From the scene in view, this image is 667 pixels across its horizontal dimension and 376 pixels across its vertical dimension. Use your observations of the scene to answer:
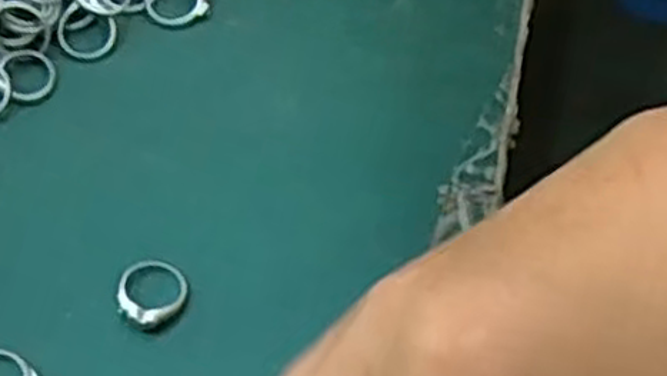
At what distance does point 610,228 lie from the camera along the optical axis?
8.83 inches

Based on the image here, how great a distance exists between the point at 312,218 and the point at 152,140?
5.8 centimetres

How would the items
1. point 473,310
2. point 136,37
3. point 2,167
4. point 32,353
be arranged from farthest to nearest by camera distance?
point 136,37
point 2,167
point 32,353
point 473,310

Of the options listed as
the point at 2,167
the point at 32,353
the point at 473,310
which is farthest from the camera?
the point at 2,167

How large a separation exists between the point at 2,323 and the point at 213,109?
0.319 ft

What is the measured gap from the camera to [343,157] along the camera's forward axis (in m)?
0.323

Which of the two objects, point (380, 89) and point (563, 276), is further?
point (380, 89)

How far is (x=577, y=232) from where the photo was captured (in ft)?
0.744

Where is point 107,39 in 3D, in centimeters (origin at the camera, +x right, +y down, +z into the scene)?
(-7.6, -5.0, 34.0)

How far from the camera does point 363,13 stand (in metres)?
0.357

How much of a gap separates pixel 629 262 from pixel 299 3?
176mm

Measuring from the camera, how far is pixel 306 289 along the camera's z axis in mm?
295

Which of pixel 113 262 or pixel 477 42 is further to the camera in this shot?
pixel 477 42

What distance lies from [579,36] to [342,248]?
3.346 ft

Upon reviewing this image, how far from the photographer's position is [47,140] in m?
0.319

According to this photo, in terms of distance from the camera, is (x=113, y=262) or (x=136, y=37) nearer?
(x=113, y=262)

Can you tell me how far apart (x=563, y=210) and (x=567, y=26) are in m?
1.094

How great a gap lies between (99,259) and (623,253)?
0.150 m

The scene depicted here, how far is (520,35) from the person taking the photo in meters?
0.353

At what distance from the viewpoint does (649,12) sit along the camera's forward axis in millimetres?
1285

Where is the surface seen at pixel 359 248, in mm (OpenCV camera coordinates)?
(8, 18, 306)

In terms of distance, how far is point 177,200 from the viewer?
1.014ft

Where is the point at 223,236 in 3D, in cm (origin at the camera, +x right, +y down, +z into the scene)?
(-3.3, 1.5, 30.4)
